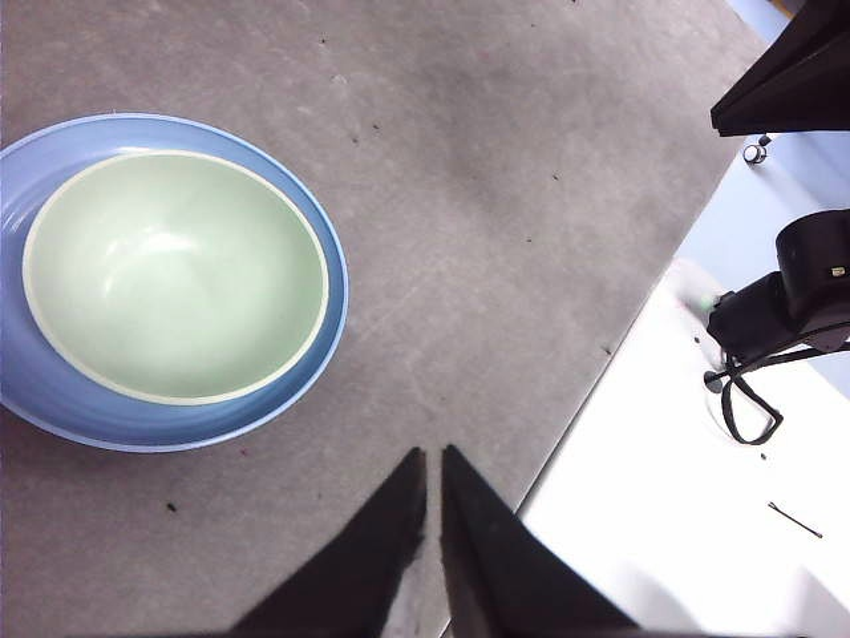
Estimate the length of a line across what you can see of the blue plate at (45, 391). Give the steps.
Physical span ~ 17.8 cm
Edges: (173, 117), (173, 449)
Span in pixels = 449 - 117 = 332 px
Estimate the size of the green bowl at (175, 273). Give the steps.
Physical span ~ 13.5 cm
Edges: (175, 150), (175, 403)
Span in pixels = 403 - 150 = 253 px
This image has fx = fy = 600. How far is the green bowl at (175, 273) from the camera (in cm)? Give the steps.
Depth = focal length * physical span / span in pixels = 600 * 13.5 / 253 = 32.0 cm
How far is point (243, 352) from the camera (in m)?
0.333
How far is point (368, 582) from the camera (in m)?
0.075
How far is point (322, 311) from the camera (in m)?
0.334
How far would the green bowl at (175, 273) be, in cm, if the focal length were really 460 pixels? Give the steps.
Depth = focal length * physical span / span in pixels = 460 * 13.5 / 253 = 24.5 cm
